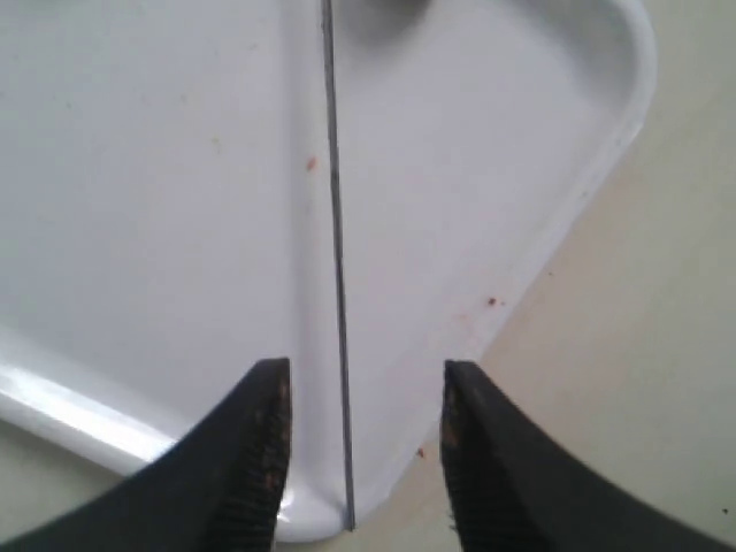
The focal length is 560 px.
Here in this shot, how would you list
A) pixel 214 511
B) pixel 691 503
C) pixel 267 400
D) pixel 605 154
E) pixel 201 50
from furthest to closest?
pixel 691 503 → pixel 605 154 → pixel 201 50 → pixel 267 400 → pixel 214 511

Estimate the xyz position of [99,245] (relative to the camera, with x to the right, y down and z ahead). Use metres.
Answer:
(-0.074, -0.001, 0.157)

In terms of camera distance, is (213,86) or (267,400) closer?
(267,400)

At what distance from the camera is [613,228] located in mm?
182

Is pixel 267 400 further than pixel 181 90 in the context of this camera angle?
No

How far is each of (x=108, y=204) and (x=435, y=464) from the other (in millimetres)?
129

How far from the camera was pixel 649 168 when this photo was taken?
180mm

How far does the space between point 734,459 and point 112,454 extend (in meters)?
0.21

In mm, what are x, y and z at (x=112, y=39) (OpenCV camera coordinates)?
(-66, -55, 148)

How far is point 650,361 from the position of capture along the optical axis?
0.19 m

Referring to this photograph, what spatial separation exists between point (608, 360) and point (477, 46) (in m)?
0.11

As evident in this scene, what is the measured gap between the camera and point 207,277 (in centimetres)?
16.4

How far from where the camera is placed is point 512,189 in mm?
173

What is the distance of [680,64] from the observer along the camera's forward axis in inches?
6.87

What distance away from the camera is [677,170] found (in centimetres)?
18.2

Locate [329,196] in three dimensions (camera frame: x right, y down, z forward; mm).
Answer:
(-11, -16, 165)

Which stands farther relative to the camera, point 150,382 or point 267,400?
point 150,382

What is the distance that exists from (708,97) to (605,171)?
43 millimetres

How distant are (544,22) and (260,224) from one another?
0.10m

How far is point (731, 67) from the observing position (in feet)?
0.58

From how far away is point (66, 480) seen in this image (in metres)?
0.17

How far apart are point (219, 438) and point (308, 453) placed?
4.00 inches

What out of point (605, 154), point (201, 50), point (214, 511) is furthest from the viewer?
point (605, 154)
